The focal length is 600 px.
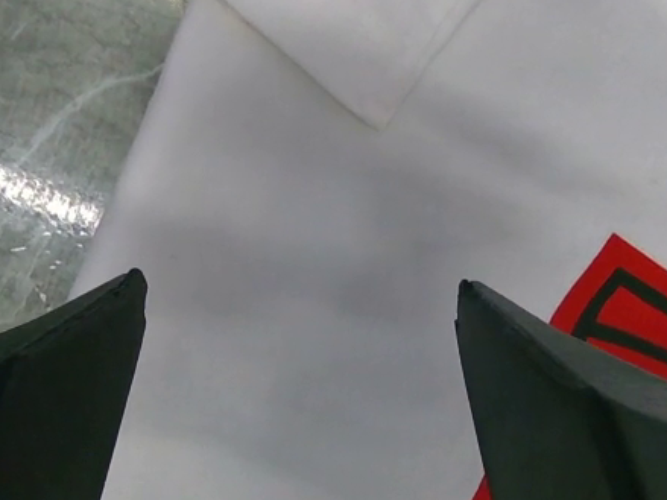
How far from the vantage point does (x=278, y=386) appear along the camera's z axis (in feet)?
0.744

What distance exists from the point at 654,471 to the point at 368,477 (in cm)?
19.8

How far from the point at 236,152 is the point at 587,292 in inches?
5.81

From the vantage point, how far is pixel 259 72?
189mm

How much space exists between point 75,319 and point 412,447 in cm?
17.2

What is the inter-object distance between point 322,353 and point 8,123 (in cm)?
13.3

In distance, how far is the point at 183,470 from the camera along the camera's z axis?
231 millimetres

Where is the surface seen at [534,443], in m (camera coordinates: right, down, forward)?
(0.032, 0.031, 0.098)

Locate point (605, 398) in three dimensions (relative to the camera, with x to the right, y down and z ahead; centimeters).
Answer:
(3.5, 1.9, 7.7)

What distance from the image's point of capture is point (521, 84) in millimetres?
206

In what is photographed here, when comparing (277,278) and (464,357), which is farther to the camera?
(277,278)

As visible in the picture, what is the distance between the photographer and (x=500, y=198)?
0.218 metres

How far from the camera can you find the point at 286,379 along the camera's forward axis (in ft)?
0.743

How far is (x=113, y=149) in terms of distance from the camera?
0.620ft

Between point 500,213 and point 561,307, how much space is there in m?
0.050

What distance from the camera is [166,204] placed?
0.198 metres

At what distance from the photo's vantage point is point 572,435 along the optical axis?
83 millimetres

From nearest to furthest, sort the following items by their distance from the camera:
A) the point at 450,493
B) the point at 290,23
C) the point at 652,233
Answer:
1. the point at 290,23
2. the point at 652,233
3. the point at 450,493

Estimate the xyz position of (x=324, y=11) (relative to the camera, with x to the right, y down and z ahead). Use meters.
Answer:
(-0.003, -0.077, 0.187)

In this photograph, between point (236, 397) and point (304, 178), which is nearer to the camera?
point (304, 178)

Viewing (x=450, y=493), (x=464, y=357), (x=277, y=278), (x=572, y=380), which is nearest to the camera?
(x=572, y=380)

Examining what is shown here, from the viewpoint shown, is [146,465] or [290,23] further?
[146,465]
